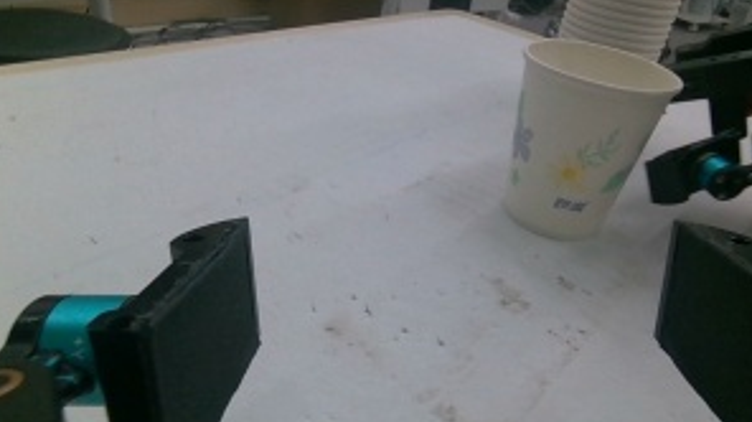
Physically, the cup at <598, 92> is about 99 mm in length.
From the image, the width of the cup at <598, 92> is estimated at 57 mm.
